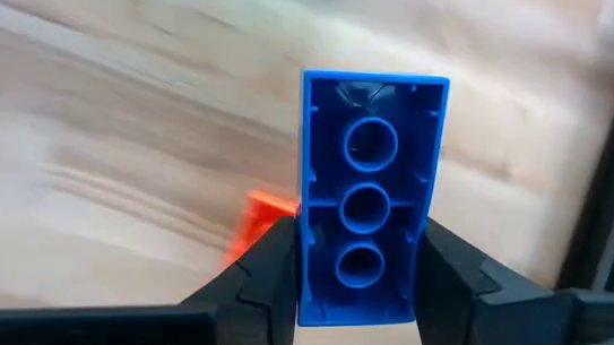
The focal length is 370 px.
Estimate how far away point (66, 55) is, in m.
0.163
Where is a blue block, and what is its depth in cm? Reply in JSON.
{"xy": [373, 114], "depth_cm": 8.7}
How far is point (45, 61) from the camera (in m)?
0.162
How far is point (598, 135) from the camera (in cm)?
19.6
